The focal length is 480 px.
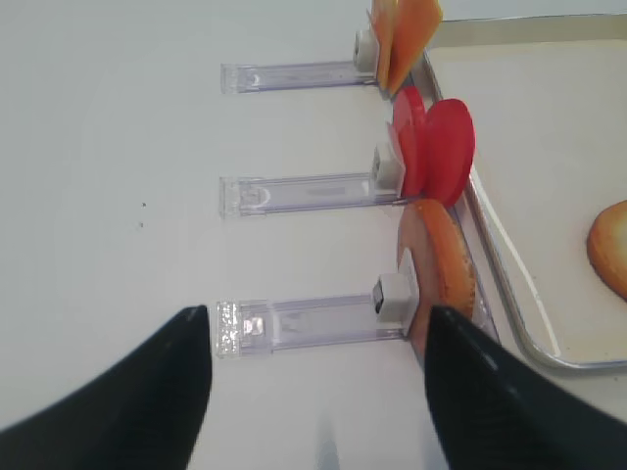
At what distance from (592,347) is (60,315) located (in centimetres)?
36.2

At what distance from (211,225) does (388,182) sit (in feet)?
0.477

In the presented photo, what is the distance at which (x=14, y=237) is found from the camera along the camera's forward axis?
0.371m

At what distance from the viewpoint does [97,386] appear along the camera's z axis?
0.265 feet

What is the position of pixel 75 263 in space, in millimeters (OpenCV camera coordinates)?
(-177, 38, 358)

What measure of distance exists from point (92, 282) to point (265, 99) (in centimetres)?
22.8

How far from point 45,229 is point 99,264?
5.9 cm

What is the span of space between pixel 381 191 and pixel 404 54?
5.23 inches

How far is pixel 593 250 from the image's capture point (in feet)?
1.173

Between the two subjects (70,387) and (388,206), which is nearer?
(70,387)

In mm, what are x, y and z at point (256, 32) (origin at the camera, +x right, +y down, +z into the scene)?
(-64, -197, 526)

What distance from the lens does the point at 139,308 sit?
13.27 inches

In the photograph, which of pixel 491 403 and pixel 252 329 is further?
pixel 252 329

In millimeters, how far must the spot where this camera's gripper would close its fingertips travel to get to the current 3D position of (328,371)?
205

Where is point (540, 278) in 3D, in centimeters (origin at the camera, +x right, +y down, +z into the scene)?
(16.5, 4.8, 35.3)

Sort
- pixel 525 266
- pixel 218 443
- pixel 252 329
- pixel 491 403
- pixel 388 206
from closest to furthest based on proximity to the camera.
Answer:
1. pixel 491 403
2. pixel 218 443
3. pixel 252 329
4. pixel 525 266
5. pixel 388 206

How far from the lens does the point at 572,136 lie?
0.431 metres

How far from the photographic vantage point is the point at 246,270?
0.355m

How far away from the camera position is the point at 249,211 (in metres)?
0.386

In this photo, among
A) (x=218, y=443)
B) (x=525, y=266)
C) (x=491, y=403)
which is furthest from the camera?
(x=525, y=266)

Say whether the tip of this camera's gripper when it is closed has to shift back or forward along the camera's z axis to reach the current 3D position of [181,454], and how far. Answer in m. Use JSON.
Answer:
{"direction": "back", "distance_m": 0.022}

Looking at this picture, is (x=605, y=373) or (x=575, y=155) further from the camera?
(x=575, y=155)

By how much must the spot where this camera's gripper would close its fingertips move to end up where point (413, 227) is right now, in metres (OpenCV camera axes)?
(0.058, -0.019, 0.164)

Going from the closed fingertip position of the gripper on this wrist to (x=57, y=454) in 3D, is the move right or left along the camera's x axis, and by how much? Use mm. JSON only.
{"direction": "left", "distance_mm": 33}

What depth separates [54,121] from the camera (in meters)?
0.445

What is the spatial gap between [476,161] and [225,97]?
0.241 metres

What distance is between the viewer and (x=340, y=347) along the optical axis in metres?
0.321
